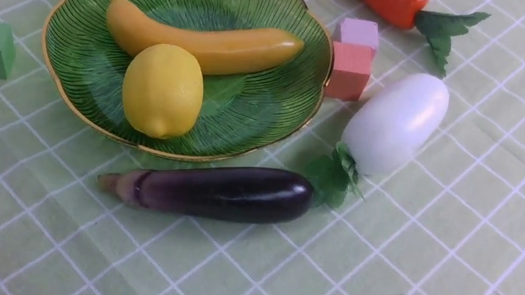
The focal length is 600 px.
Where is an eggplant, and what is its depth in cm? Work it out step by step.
Location: (217, 193)
Edges: (115, 195), (314, 195)
Apparent size = 314 - 115 = 199 px
Physical size ~ 15.1 cm
Distance = focal length * physical size / apparent size = 600 * 15.1 / 199 = 45.5 cm
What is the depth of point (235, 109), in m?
0.537
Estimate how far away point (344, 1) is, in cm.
64.3
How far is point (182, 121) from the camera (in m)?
0.471
